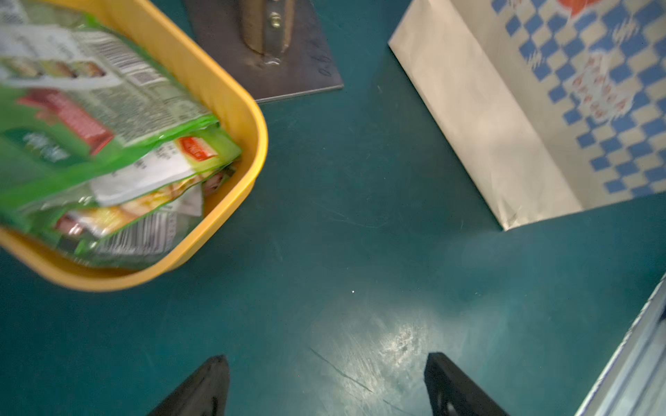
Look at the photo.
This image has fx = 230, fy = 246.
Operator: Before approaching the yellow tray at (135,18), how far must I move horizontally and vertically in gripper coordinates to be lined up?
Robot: 5.8 inches to the left, then 5.4 inches up
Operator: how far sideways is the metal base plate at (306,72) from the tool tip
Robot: 1.0 inches to the left
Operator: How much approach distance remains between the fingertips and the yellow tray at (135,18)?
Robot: around 6.4 inches
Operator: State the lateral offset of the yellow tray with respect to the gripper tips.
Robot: 5.8 inches to the left
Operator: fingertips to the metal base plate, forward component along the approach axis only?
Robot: around 9.4 inches
